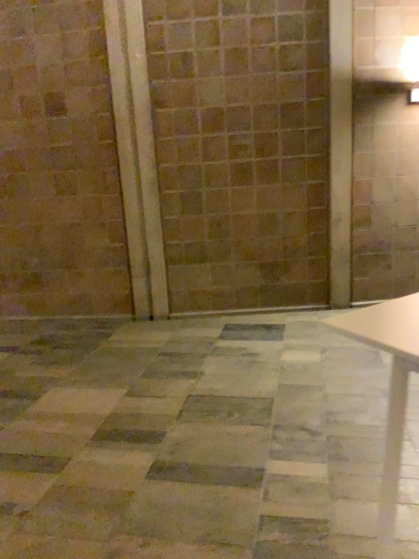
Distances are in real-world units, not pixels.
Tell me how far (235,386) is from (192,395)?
0.32 meters

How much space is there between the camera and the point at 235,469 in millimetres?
2367

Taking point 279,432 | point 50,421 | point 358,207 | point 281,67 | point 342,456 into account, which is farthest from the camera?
point 358,207

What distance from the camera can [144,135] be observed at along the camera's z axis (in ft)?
14.6

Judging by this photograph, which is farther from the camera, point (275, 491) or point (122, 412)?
point (122, 412)

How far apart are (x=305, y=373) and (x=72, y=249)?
2.74m

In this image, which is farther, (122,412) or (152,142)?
(152,142)

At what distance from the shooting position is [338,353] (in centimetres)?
371

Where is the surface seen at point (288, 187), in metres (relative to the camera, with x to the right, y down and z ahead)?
(0.79, -0.85, 4.58)

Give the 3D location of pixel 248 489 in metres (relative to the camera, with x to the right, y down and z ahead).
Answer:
(0.19, 1.03, 2.21)

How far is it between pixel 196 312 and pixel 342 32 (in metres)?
3.04

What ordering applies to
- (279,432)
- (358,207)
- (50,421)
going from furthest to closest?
(358,207) > (50,421) > (279,432)

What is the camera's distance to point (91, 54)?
14.4 ft

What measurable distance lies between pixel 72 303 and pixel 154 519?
3.26m

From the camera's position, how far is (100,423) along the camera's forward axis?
289cm

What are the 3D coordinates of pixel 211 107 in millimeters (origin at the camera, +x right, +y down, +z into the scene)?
(30, -1587, 4422)

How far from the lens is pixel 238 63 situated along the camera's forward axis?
14.2 feet

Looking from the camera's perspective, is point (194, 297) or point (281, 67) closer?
point (281, 67)

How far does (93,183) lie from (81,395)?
2.23 metres

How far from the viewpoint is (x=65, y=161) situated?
4625 millimetres

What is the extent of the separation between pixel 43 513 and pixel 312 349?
2409 mm

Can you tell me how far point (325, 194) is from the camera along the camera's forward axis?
15.1 feet

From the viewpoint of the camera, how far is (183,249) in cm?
472
